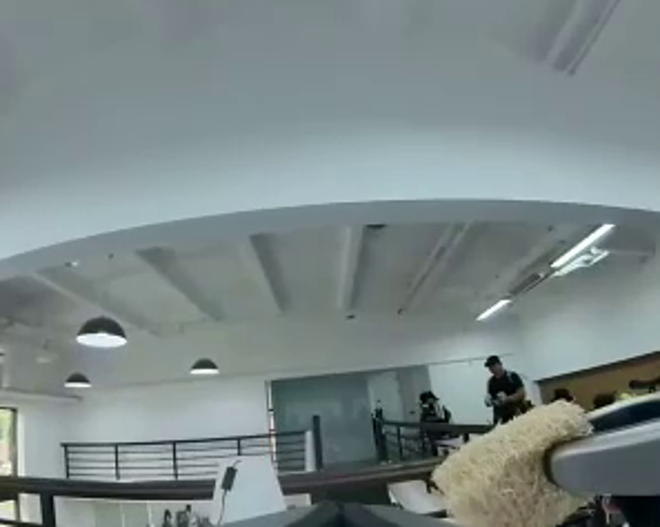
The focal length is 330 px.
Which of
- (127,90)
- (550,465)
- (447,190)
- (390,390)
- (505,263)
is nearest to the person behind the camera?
(550,465)

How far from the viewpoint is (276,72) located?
1984mm

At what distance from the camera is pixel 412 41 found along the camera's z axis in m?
2.138

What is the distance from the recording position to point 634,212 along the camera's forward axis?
5.740ft

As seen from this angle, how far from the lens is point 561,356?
15.446ft

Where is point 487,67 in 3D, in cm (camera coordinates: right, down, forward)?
(104.0, -136.8, 210.2)

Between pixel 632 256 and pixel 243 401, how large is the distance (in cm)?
693.9

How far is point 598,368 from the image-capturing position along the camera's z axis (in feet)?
13.417

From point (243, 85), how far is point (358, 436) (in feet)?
18.932

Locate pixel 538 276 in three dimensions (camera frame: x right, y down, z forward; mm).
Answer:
(3161, 94, 4658)

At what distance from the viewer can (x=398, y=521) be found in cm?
8.0

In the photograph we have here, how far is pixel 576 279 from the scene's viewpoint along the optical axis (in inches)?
188.95

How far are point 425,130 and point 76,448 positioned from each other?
24.982ft

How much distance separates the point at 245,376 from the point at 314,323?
1.667 metres

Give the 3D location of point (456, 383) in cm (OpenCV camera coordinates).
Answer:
(240.5, 219.2, 578.3)

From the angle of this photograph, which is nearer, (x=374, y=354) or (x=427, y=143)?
(x=427, y=143)

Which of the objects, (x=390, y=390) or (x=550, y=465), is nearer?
(x=550, y=465)

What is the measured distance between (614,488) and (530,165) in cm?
207.0

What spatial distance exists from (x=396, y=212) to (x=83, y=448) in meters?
7.176

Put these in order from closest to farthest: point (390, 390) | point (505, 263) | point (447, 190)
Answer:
point (447, 190)
point (505, 263)
point (390, 390)

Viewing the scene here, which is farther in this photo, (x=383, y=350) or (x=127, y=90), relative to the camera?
(x=383, y=350)

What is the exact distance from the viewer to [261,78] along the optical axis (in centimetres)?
196.1

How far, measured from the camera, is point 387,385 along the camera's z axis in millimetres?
6000
